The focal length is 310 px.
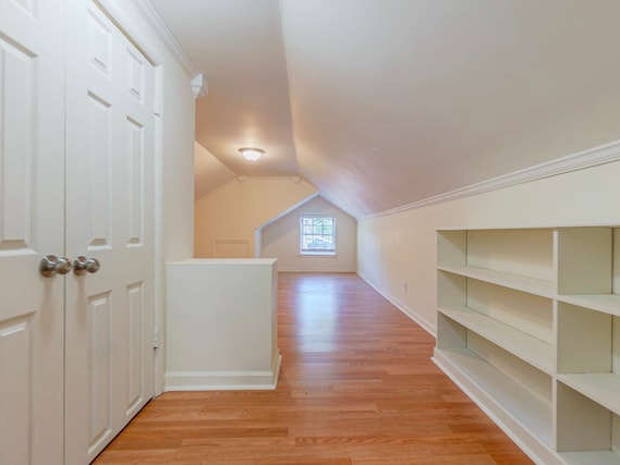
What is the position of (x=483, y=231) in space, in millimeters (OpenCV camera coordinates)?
(1176, -8, 2060)

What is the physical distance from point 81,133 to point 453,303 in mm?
2349

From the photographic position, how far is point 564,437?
45.8 inches

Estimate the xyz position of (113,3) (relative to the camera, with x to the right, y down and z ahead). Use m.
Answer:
(-0.85, -1.00, 1.39)

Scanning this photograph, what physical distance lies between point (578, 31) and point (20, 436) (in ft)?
6.67

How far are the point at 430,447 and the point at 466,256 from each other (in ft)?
4.26

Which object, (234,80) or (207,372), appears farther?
(234,80)

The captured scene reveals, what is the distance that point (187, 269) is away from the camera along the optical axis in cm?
188

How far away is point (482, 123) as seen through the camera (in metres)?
1.48

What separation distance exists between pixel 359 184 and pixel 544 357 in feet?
9.91

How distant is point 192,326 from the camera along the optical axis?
1892 mm

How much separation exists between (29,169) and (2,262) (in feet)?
0.98

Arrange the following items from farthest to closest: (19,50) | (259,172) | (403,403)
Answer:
(259,172)
(403,403)
(19,50)

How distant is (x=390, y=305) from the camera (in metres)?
4.07

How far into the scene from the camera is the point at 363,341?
2.72m

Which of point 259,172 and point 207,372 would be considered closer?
point 207,372

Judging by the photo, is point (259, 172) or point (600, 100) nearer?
point (600, 100)

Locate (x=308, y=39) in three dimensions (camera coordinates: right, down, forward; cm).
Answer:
(0, -108, 174)

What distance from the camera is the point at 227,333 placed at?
189cm

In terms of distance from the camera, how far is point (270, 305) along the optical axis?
1.90m

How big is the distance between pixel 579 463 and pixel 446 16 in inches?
67.3

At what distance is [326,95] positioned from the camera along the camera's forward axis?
224 cm

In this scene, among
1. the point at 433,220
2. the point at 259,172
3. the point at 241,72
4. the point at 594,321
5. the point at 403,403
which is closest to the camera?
the point at 594,321
